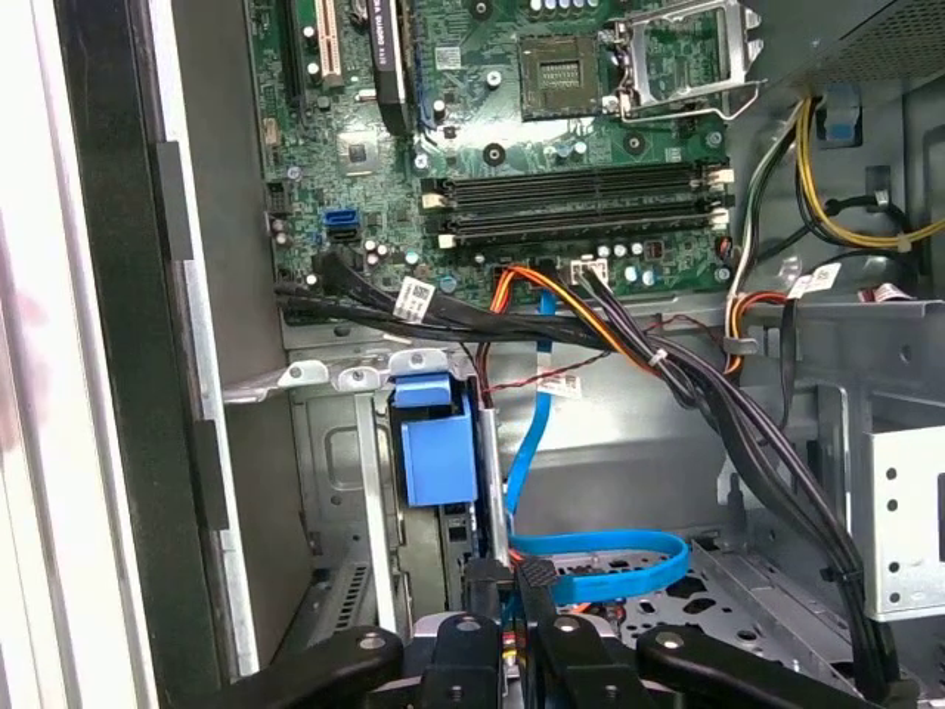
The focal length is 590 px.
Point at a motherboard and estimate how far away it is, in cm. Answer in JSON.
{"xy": [451, 141], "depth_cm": 30.8}
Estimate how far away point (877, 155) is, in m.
0.327
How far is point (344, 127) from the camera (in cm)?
30.5
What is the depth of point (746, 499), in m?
0.287
